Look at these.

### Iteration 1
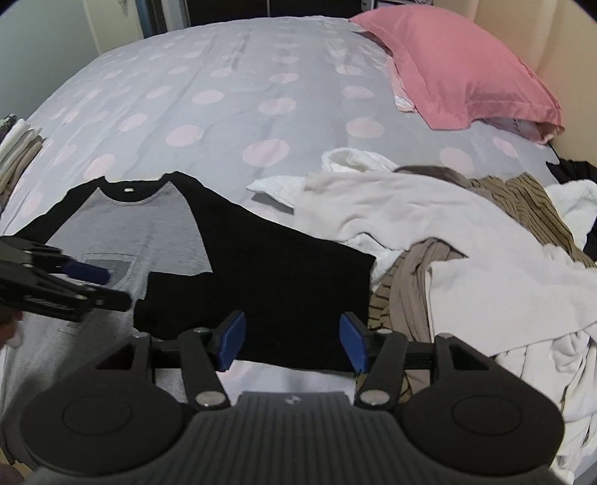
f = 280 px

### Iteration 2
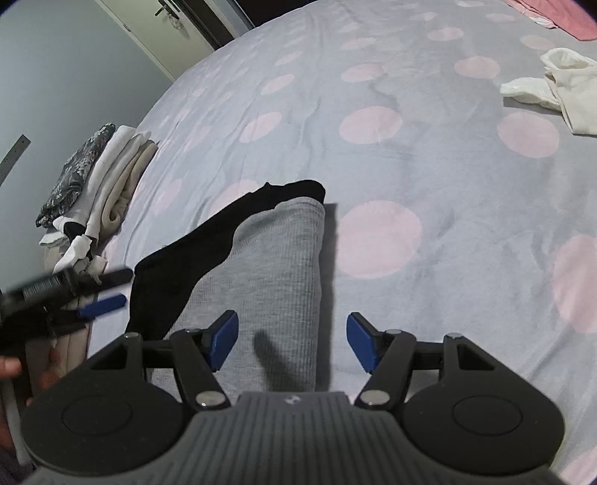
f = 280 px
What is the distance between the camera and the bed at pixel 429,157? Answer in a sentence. The estimated depth of the bed at pixel 429,157 from the camera is 216 millimeters.
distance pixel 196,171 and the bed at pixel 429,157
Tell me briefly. Straight-line distance, pixel 196,171 to the bed at pixel 429,157: 338 millimeters.
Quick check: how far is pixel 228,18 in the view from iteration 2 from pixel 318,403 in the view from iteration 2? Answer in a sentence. The real-world distance between pixel 228,18 in the view from iteration 2 and pixel 318,403 in the view from iteration 2 is approximately 2667 millimeters.
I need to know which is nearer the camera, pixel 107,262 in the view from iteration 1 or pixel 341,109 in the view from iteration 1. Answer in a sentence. Out of pixel 107,262 in the view from iteration 1 and pixel 341,109 in the view from iteration 1, closest to the camera is pixel 107,262 in the view from iteration 1.
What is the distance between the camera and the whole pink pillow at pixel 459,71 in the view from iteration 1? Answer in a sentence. Along the camera's viewing axis, the whole pink pillow at pixel 459,71 in the view from iteration 1 is 453 millimeters out.
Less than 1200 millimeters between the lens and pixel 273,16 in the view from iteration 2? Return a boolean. false
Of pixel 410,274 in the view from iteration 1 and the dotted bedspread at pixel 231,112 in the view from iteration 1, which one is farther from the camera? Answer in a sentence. Between pixel 410,274 in the view from iteration 1 and the dotted bedspread at pixel 231,112 in the view from iteration 1, the one that lies farther from the camera is the dotted bedspread at pixel 231,112 in the view from iteration 1.
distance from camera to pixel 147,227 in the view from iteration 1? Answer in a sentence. The distance between the lens and pixel 147,227 in the view from iteration 1 is 342 millimeters.
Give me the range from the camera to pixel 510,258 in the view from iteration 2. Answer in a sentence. By my estimate, pixel 510,258 in the view from iteration 2 is 144 millimeters from the camera.
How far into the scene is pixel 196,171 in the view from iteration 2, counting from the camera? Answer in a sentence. Pixel 196,171 in the view from iteration 2 has a depth from the camera of 408 millimeters.
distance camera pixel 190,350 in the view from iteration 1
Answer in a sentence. Pixel 190,350 in the view from iteration 1 is at a depth of 82 millimeters.
